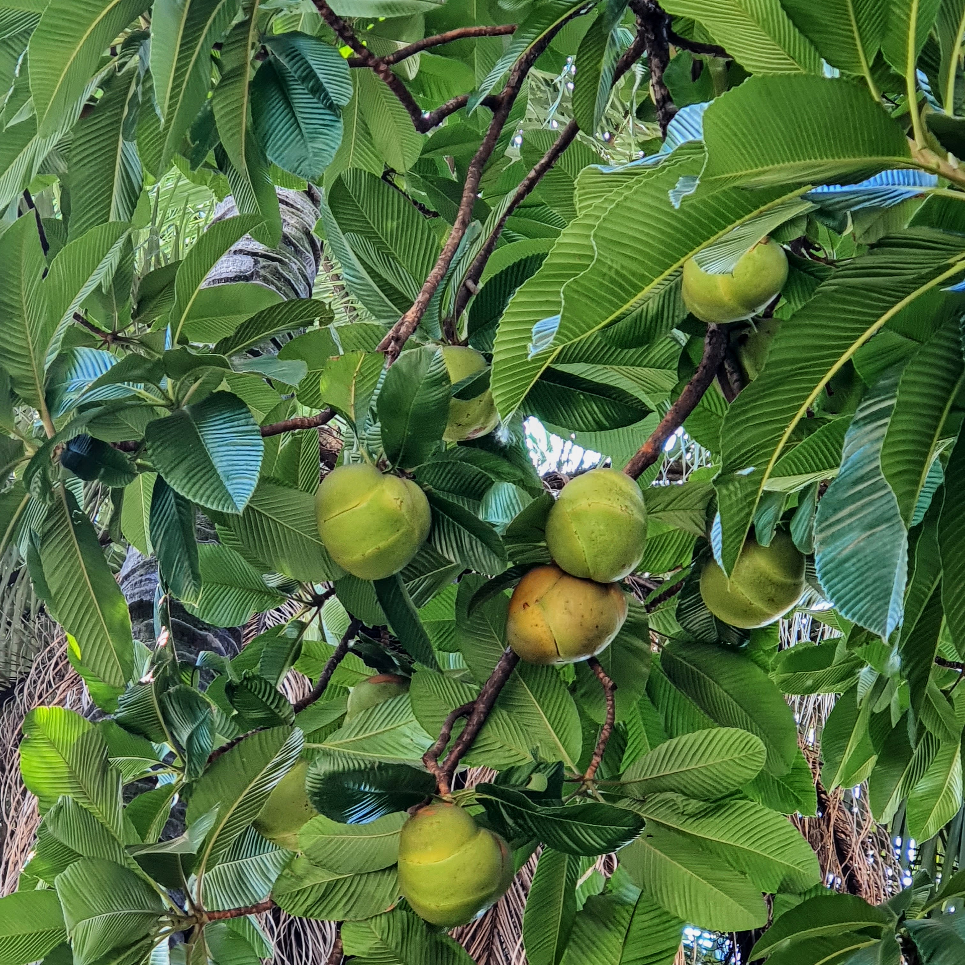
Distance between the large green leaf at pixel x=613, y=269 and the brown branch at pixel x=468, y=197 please I'd say 0.54 m.
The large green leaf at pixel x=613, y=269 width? Approximately 0.11 m.
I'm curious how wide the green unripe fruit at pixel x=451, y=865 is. It's about 0.11 m across.
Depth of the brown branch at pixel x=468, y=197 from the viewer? About 1.71 m from the camera.
